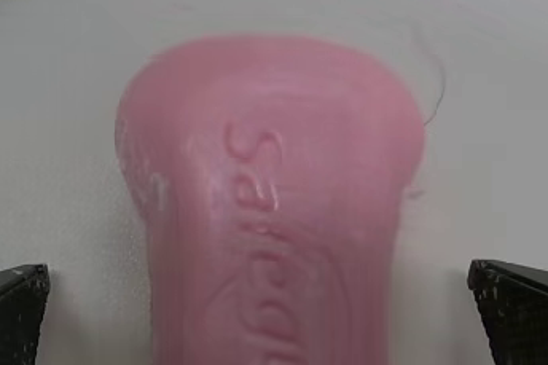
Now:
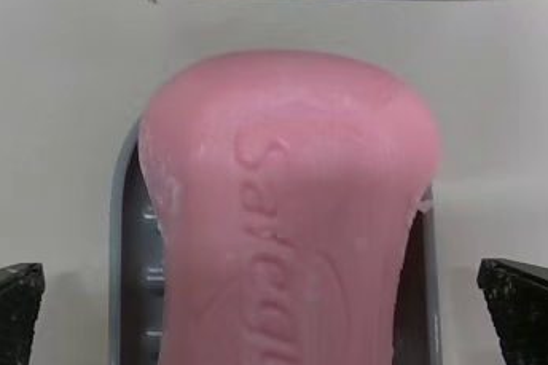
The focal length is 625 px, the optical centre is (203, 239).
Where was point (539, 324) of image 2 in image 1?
on the gripper
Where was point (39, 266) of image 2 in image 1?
on the gripper
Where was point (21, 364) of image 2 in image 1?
on the gripper
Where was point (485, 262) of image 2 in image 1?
on the gripper
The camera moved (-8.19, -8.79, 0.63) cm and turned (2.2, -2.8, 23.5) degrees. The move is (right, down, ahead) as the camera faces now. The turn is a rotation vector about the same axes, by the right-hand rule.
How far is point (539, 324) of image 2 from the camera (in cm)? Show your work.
Same point in image 1: it moves with the camera, so can't triangulate
Estimated depth ≈ 8.2 cm
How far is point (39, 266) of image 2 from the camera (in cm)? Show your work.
Same point in image 1: it moves with the camera, so can't triangulate
Estimated depth ≈ 9.8 cm
